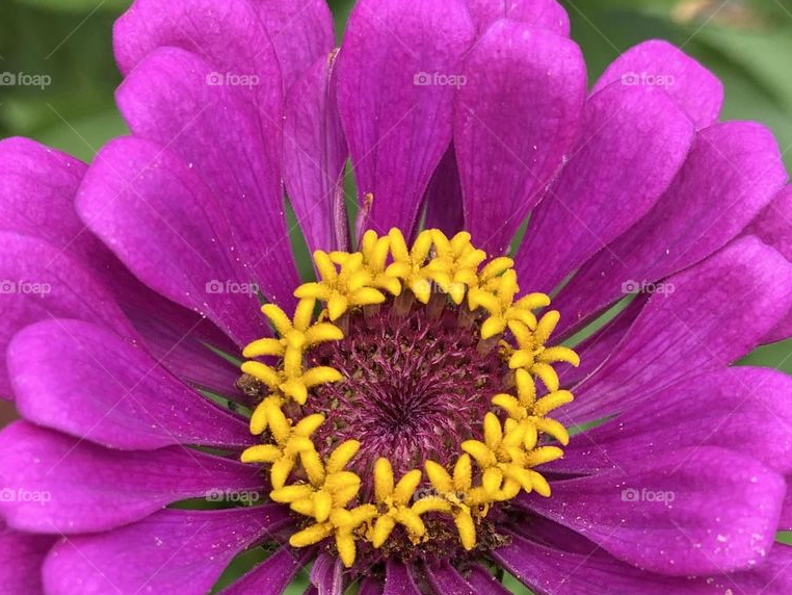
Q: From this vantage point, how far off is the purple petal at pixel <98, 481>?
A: 14 centimeters
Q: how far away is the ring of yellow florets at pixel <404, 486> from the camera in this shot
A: 16 centimeters
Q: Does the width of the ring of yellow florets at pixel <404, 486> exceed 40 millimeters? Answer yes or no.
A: no
